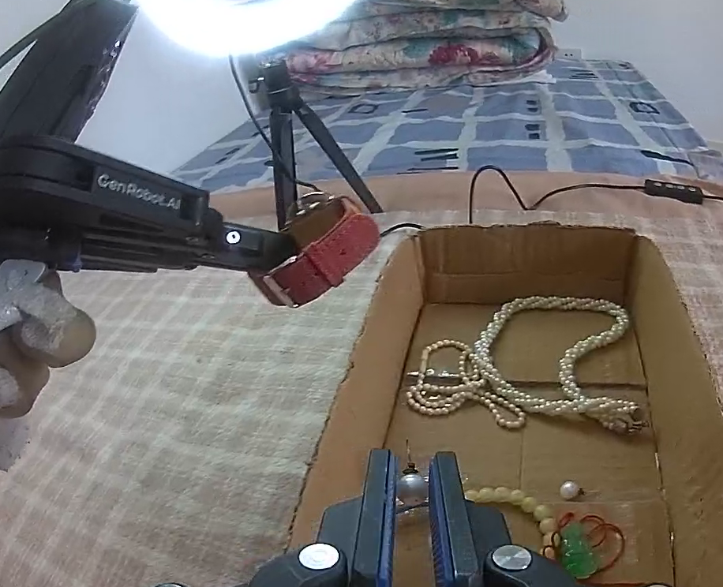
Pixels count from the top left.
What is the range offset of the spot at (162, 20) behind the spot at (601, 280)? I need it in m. 0.070
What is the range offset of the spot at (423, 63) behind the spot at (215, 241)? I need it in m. 0.876
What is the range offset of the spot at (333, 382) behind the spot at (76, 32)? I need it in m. 0.182
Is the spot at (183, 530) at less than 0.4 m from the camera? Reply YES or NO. YES.
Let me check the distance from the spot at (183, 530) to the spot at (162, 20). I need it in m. 0.430
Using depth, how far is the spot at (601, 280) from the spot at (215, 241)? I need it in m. 0.260
